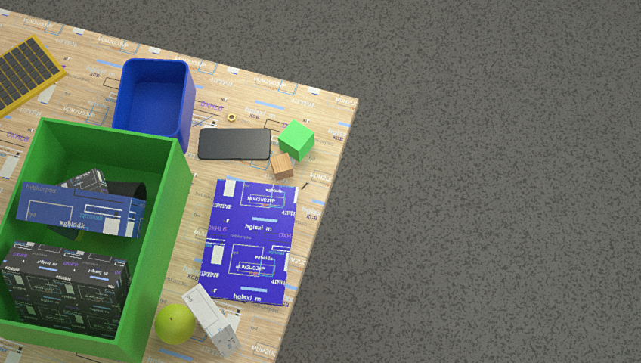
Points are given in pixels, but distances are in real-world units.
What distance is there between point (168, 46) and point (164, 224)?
3.809ft

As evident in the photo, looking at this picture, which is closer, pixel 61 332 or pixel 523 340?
pixel 61 332

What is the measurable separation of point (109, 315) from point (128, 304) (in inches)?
3.55

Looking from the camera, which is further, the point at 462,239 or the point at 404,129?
the point at 404,129

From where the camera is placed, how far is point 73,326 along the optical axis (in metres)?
1.41

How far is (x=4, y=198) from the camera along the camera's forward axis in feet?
5.10

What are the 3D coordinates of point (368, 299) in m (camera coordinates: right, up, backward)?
(0.130, -0.317, -2.104)

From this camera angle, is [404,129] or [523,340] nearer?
[523,340]

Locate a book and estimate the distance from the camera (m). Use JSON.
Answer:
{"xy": [249, 242], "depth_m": 1.493}

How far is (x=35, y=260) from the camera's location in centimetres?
132.5

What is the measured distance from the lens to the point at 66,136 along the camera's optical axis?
148.1 centimetres

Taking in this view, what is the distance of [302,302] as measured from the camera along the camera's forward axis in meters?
2.10

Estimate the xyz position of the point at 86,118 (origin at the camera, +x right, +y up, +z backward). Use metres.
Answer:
(-0.488, 0.132, -1.626)

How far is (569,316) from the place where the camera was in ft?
6.80

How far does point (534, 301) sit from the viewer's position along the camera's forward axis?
209.2 centimetres

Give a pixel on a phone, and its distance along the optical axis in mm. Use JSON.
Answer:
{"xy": [234, 144], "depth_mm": 1585}

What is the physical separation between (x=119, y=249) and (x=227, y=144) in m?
0.30

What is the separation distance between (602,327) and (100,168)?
1.35 meters

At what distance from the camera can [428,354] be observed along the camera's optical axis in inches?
80.33
